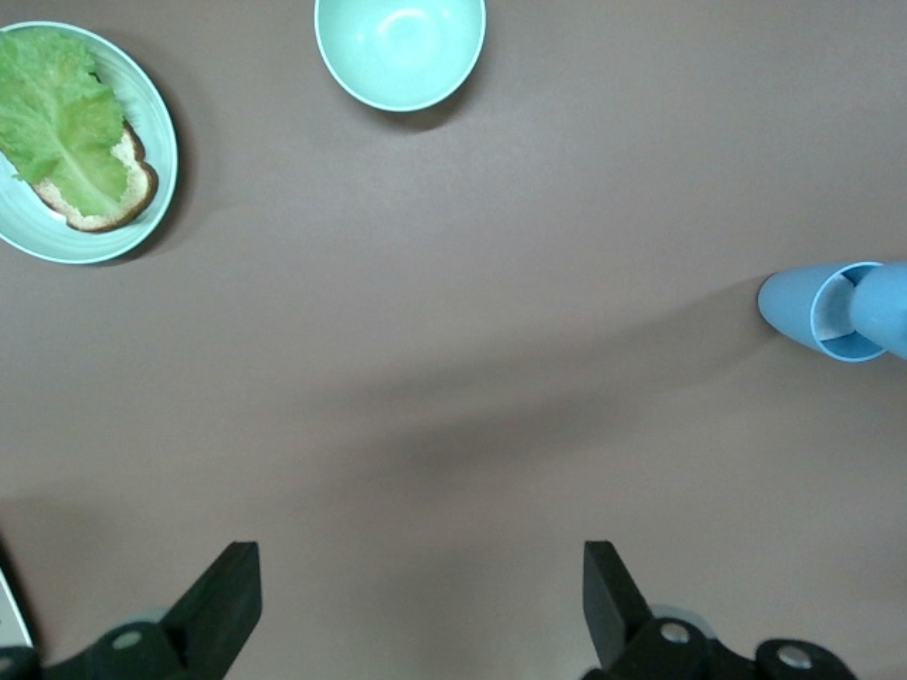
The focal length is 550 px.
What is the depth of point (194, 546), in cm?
57.1
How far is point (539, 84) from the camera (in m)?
0.485
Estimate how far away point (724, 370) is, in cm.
53.5
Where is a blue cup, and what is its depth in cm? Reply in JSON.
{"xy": [804, 301], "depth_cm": 43.9}
